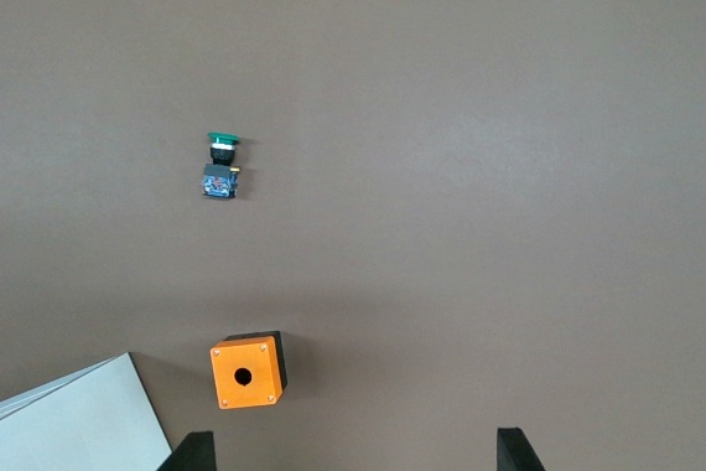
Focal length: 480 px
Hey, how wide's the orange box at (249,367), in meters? 0.086 meters
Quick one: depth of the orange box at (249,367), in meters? 0.583 meters
